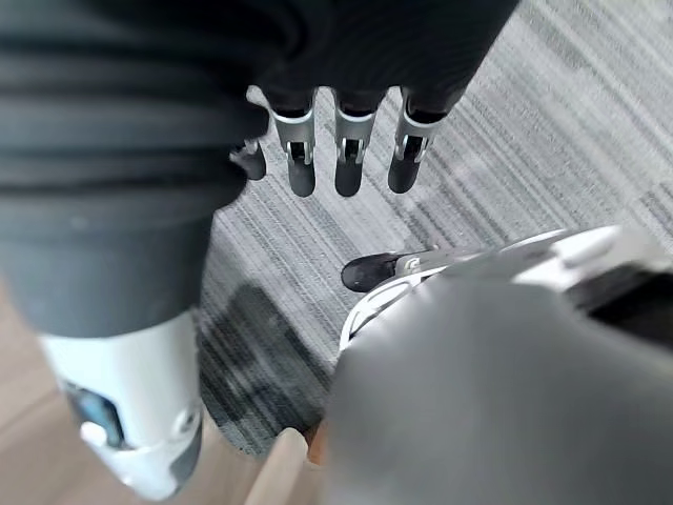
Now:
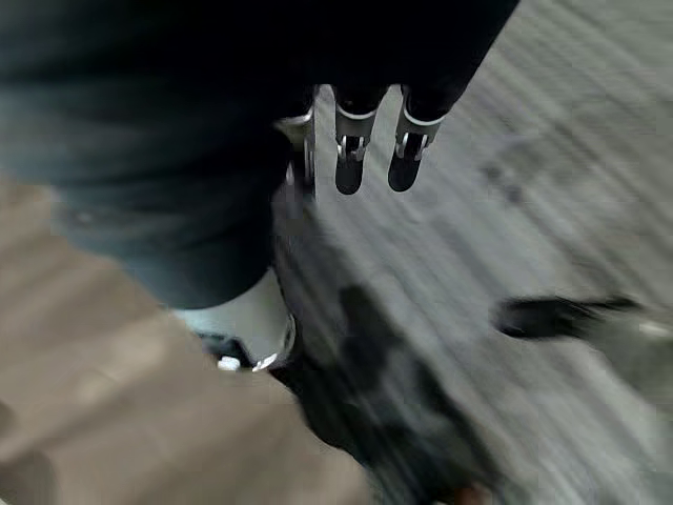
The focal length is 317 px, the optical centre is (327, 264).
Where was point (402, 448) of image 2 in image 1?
[265, 396]
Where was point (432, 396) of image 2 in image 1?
[295, 344]
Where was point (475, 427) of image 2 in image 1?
[330, 367]
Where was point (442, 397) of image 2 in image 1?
[303, 344]
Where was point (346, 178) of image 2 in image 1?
on the gripper
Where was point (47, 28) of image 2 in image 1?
on the gripper
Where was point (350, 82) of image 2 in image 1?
on the gripper
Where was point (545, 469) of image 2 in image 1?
hidden
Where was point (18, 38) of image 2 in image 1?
on the gripper
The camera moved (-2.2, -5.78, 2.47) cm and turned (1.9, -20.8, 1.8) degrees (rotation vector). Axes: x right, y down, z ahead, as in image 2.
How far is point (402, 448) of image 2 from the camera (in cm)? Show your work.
In image 1: (265, 396)
Lens distortion: small
Corrected for the turn = (265, 396) rotated by (-1.9, 20.8, -1.8) degrees = (386, 408)
Disparity in y = 408 - 448 = -40 px
Pixels from centre = 408 - 264 = 144 px
Depth = (focal length * move down - pixels from centre * move ahead) / disparity = (317 * (-5.78) - 144 * 2.47) / (-40) = (-1832.26 - 355.68) / (-40) = -2187.94 / (-40) = 54.7 cm
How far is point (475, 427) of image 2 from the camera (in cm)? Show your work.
In image 1: (330, 367)
Lens distortion: small
Corrected for the turn = (330, 367) rotated by (-1.9, 20.8, -1.8) degrees = (456, 385)
Disparity in y = 385 - 427 = -42 px
Pixels from centre = 385 - 264 = 121 px
Depth = (focal length * move down - pixels from centre * move ahead) / disparity = (317 * (-5.78) - 121 * 2.47) / (-42) = (-1832.26 - 298.87) / (-42) = -2131.13 / (-42) = 50.7 cm
